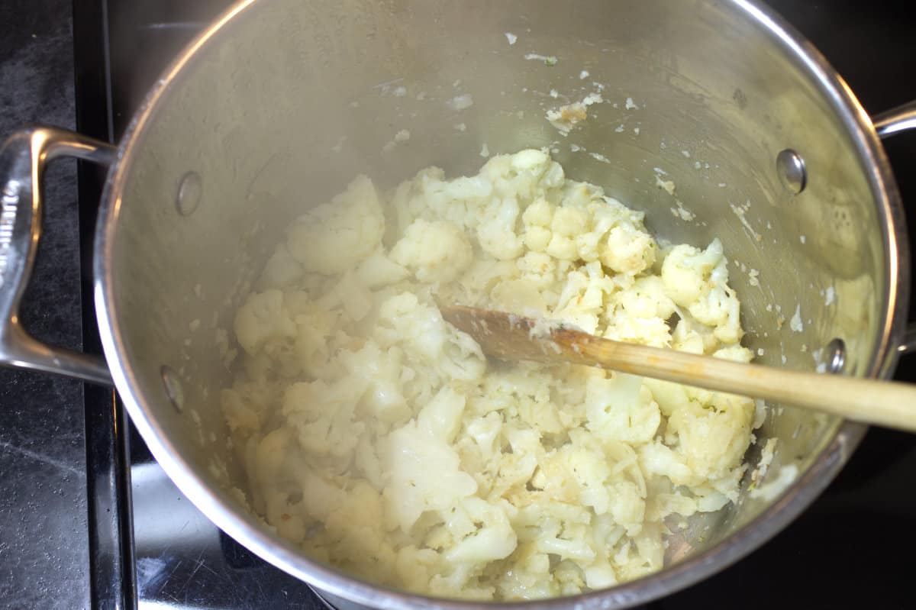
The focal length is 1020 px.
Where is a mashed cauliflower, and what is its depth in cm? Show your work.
Position in the image: (467, 421)
Edge pixels: (237, 374), (753, 407)
Size in the image = √((753 - 237)² + (407 - 374)²) = 517 px
Real size ≈ 22.0 cm
Distance = focal length · real size / size in the image = 1020 · 22.0 / 517 = 43.4 cm
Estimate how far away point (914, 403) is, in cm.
30.8
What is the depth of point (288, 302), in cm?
44.9
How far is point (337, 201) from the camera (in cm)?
46.7
